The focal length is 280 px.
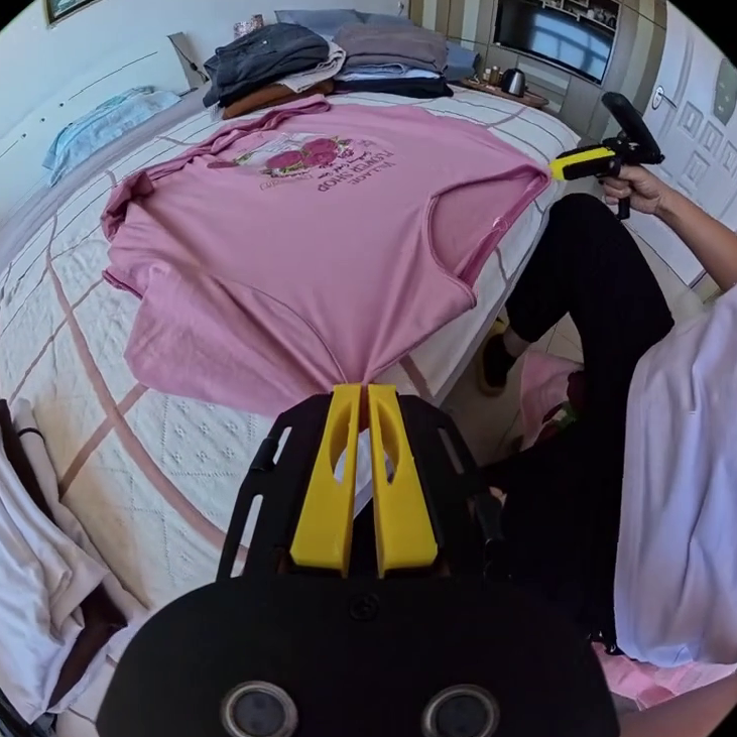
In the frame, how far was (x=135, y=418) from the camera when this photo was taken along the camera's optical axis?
0.172m

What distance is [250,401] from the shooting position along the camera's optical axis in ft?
0.593

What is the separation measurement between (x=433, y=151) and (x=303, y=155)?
0.191 metres

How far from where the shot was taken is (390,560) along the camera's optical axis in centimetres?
5.8

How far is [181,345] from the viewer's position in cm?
18.4

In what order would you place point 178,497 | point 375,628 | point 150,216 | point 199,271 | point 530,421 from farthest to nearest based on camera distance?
point 530,421 > point 150,216 > point 199,271 > point 178,497 > point 375,628

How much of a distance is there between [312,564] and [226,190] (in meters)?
0.420

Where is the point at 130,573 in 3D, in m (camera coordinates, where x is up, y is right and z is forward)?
(-0.151, -0.178, 0.127)

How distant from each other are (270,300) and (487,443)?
785 millimetres

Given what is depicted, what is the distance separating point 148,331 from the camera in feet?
0.608

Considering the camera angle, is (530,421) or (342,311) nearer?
(342,311)

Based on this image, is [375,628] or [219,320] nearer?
[375,628]

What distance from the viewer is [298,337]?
0.204 metres

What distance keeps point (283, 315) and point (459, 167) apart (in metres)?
0.337

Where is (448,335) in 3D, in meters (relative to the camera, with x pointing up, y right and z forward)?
(0.033, 0.077, 0.268)

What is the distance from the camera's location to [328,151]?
1.132ft

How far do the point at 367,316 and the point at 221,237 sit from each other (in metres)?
0.186

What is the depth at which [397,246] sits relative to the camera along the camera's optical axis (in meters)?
0.254

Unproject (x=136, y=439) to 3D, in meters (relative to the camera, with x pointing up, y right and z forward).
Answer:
(-0.051, -0.177, 0.165)

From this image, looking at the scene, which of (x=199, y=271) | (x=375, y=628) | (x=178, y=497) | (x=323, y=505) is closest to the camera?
(x=375, y=628)

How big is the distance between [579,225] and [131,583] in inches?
31.37

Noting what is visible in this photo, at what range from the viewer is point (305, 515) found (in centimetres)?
6.7

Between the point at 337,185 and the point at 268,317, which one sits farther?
the point at 337,185
